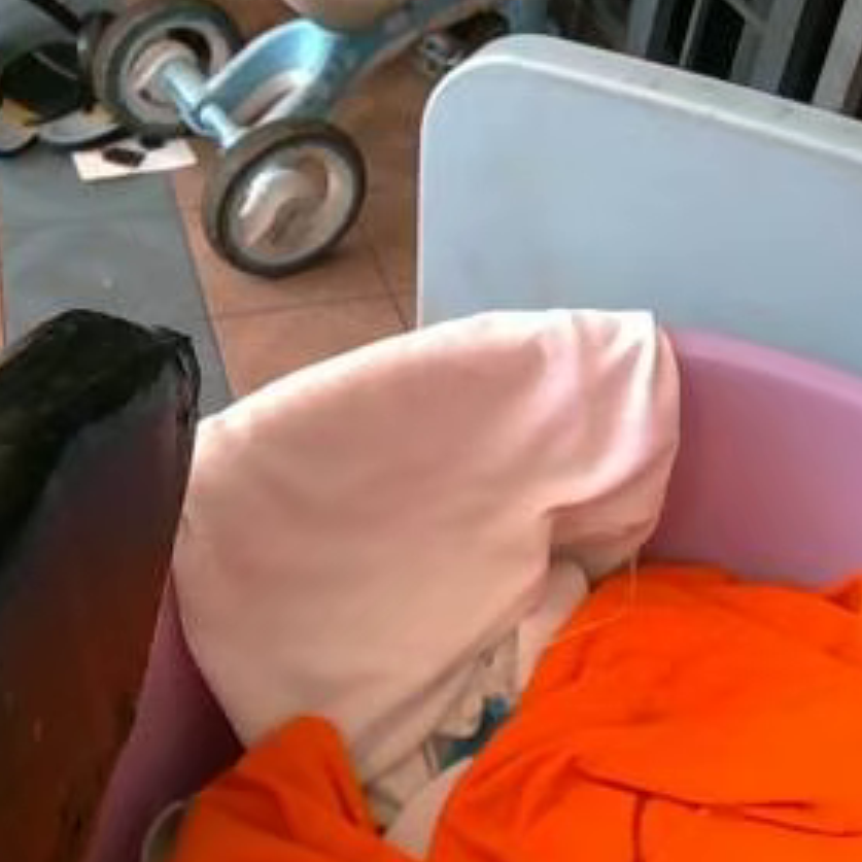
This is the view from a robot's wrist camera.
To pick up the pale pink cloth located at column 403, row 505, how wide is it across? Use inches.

6.5 inches.

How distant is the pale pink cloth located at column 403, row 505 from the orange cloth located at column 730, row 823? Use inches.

5.2 inches.

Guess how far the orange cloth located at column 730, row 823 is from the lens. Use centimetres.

34.2 centimetres.

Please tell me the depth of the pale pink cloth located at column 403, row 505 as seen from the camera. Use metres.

0.388 metres.

